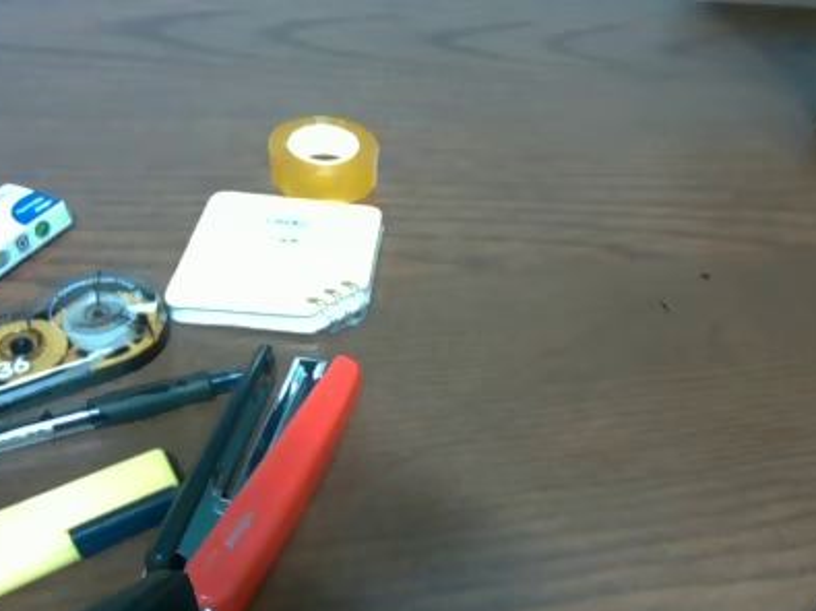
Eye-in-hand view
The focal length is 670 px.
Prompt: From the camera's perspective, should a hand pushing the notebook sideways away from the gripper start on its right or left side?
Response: right

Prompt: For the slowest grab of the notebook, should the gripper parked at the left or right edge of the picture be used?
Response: right

